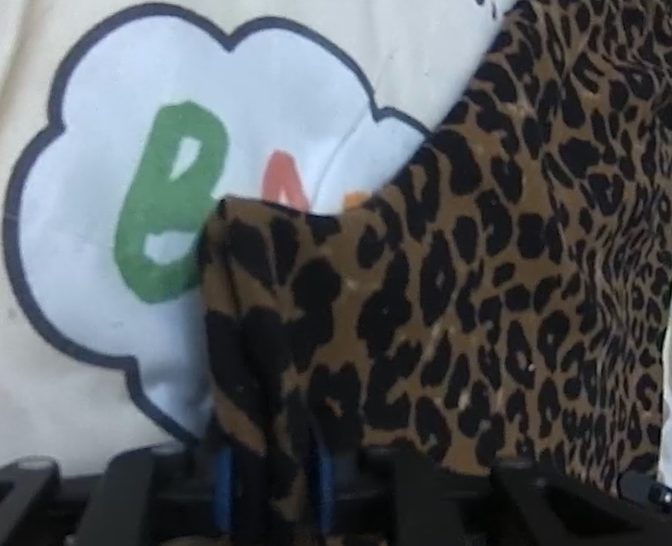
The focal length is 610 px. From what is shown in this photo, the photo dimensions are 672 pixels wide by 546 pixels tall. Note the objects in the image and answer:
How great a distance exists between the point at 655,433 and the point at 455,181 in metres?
0.298

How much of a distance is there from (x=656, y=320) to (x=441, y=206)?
0.908ft

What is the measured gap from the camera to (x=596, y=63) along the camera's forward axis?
295mm

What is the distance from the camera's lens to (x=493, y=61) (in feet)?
0.766

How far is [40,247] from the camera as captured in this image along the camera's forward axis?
0.122 meters

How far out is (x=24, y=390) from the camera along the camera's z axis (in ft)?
0.389

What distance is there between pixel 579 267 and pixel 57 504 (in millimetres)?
265

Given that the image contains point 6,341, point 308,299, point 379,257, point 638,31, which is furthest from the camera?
point 638,31

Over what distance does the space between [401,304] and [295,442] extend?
0.072 m

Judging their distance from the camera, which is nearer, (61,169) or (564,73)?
(61,169)

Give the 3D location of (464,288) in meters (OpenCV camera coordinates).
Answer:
(0.047, 0.006, 0.216)

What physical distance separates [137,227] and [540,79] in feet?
0.654

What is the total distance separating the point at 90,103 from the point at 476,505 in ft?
0.388

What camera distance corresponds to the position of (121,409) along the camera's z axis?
5.32 inches

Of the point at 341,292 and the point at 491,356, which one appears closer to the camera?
the point at 341,292

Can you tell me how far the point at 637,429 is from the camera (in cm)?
37.0

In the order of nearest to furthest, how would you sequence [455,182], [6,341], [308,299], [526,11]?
[6,341]
[308,299]
[455,182]
[526,11]

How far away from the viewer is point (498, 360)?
23.6 cm

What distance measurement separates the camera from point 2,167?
116mm

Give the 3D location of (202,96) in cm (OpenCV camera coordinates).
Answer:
(-3.5, -4.7, 15.2)

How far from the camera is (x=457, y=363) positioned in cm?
21.3

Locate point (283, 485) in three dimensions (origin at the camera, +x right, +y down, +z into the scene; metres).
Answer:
(-0.011, 0.046, 0.126)
